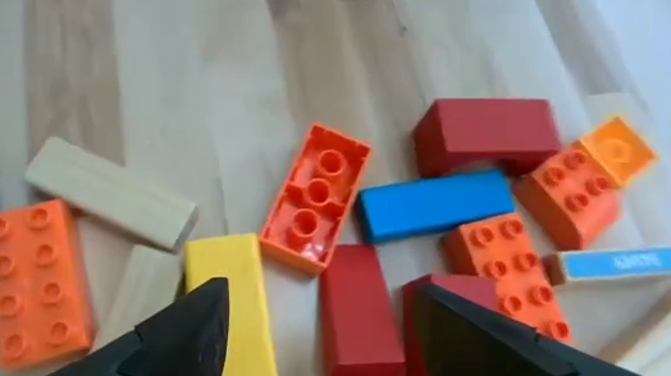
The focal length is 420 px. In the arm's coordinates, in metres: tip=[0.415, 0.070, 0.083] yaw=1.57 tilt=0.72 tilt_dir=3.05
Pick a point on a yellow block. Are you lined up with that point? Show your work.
Yellow block: at (222, 256)
Where the gripper would land if lowered straight down: (296, 333)
Offset right in the image ≈ -0.033 m
Offset up in the image ≈ 0.027 m
Image right, in the arm's axes = (cos(yaw), sin(yaw)) = (cos(1.57), sin(1.57)) = (0.001, 1.000)
Image up, in the arm's axes = (-sin(yaw), cos(yaw)) = (-1.000, 0.001)
Move = offset right · image right + offset up · image up = -0.033 · (0.001, 1.000) + 0.027 · (-1.000, 0.001) = (-0.027, -0.033) m
Target = tip + move = (0.415, 0.070) + (-0.027, -0.033) = (0.388, 0.037) m
Length of the move = √((-0.027)² + (-0.033)²) = 0.043 m
Lined up (within 0.02 m)? 0.043 ≥ 0.02, so no
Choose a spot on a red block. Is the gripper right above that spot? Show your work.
Red block: at (364, 358)
Where the gripper would land if lowered straight down: (296, 333)
Offset right in the image ≈ 0.024 m
Offset up in the image ≈ -0.012 m
Image right, in the arm's axes = (cos(yaw), sin(yaw)) = (cos(1.57), sin(1.57)) = (0.001, 1.000)
Image up, in the arm's axes = (-sin(yaw), cos(yaw)) = (-1.000, 0.001)
Move = offset right · image right + offset up · image up = 0.024 · (0.001, 1.000) + (-0.012) · (-1.000, 0.001) = (0.012, 0.024) m
Target = tip + move = (0.415, 0.070) + (0.012, 0.024) = (0.427, 0.094) m
Length of the move = √(0.012² + 0.024²) = 0.027 m
Lined up (within 0.02 m)? 0.027 ≥ 0.02, so no
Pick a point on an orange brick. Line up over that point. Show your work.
Orange brick: at (37, 283)
Where the gripper would land if lowered straight down: (296, 333)
Offset right in the image ≈ -0.105 m
Offset up in the image ≈ 0.016 m
Image right, in the arm's axes = (cos(yaw), sin(yaw)) = (cos(1.57), sin(1.57)) = (0.001, 1.000)
Image up, in the arm's axes = (-sin(yaw), cos(yaw)) = (-1.000, 0.001)
Move = offset right · image right + offset up · image up = -0.105 · (0.001, 1.000) + 0.016 · (-1.000, 0.001) = (-0.016, -0.105) m
Target = tip + move = (0.415, 0.070) + (-0.016, -0.105) = (0.399, -0.035) m
Length of the move = √((-0.016)² + (-0.105)²) = 0.106 m
Lined up before the move (within 0.02 m)? 0.106 ≥ 0.02, so no
